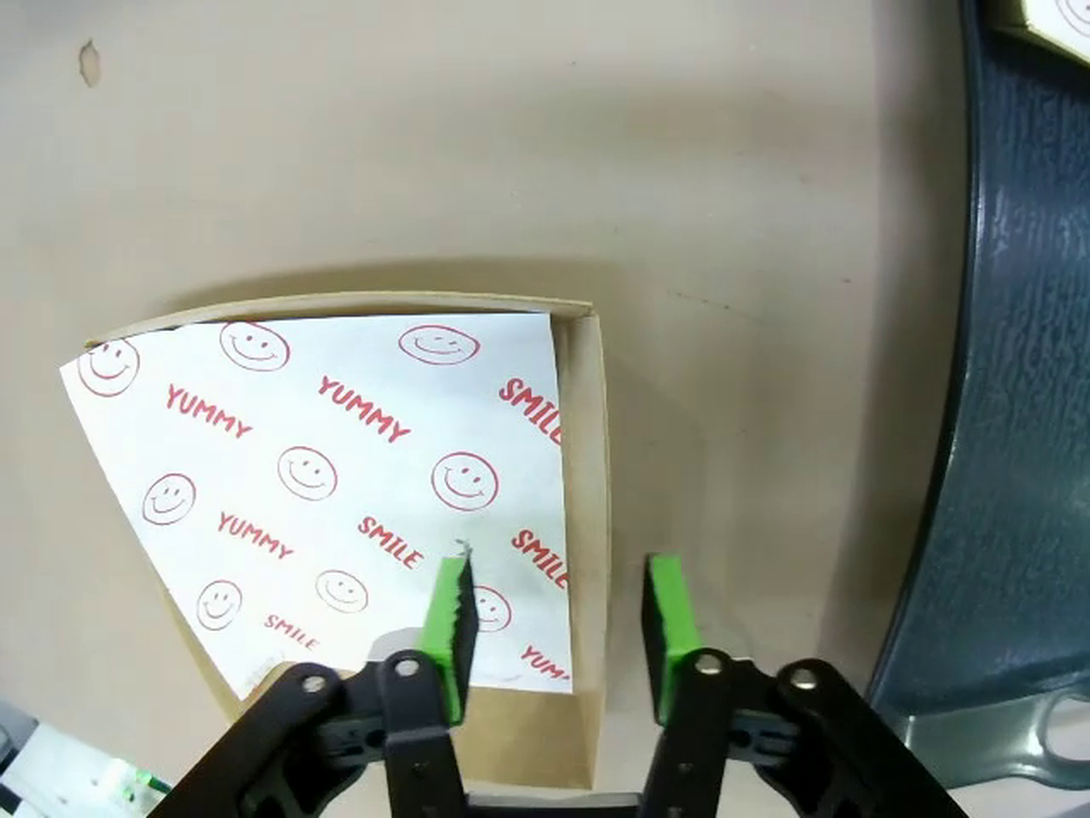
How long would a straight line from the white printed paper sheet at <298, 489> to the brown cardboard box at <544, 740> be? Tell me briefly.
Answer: Approximately 10.9 centimetres.
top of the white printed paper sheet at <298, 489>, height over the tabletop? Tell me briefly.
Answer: It reaches 3.6 centimetres.
